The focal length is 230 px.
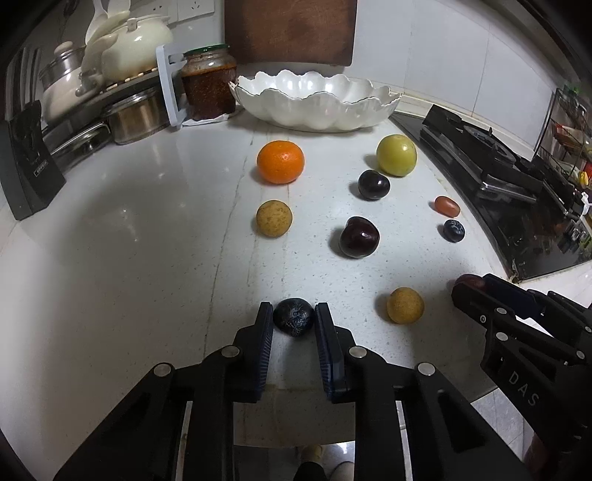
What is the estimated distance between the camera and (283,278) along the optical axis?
0.146 m

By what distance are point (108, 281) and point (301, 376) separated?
0.163 metres

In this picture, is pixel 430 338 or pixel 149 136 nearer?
pixel 430 338

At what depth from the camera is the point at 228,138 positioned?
285 millimetres

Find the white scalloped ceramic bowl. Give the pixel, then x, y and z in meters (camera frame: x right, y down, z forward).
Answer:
[315, 107], at (0.026, -0.171, 0.232)

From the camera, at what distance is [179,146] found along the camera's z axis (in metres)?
0.280

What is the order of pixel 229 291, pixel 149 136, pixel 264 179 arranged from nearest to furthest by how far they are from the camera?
pixel 229 291
pixel 264 179
pixel 149 136

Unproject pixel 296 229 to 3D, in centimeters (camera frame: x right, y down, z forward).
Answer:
(0.2, -1.6, 17.3)

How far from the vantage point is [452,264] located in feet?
0.503

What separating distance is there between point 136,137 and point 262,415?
47.2 centimetres

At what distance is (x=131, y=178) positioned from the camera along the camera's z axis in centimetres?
23.3

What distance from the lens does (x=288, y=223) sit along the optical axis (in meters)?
0.159

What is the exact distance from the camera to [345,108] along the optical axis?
23.1 centimetres

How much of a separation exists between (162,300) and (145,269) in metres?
0.035

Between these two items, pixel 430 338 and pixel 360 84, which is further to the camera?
pixel 360 84

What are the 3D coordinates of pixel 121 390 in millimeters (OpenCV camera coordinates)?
(-106, 86, 90)

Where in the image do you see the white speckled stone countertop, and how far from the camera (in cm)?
(148, 241), 16.5 cm

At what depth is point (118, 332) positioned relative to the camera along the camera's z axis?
4.50 inches

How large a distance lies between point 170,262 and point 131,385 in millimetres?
94
